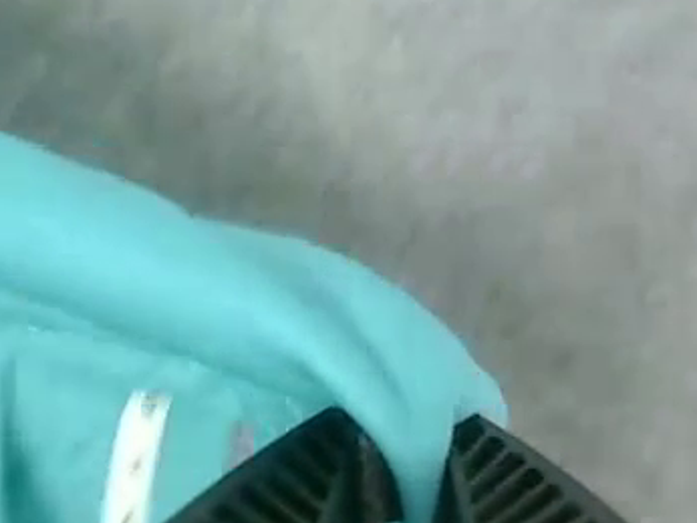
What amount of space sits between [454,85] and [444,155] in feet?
0.075

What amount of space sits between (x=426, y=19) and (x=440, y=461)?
183mm

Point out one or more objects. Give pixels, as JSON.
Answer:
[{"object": "teal shirt", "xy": [45, 365]}]

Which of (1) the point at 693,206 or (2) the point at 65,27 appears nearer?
(2) the point at 65,27

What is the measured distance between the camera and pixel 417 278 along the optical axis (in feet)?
0.866

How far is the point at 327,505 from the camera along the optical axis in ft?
0.351

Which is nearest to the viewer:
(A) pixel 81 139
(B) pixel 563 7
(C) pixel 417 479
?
(C) pixel 417 479

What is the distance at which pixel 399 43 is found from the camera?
0.271 m

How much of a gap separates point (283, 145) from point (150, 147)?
0.035 m

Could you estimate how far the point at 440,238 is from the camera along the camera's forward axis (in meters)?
0.266

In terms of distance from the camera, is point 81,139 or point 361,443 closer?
point 361,443

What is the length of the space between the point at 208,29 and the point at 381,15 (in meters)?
0.051

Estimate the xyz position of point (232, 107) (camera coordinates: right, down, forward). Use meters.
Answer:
(-0.031, -0.042, 0.255)

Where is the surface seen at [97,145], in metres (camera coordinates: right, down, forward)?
(-0.064, -0.030, 0.246)

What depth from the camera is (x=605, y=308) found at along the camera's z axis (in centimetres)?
27.6

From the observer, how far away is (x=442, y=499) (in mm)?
120

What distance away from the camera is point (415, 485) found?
0.401 ft

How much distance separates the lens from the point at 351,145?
0.263m
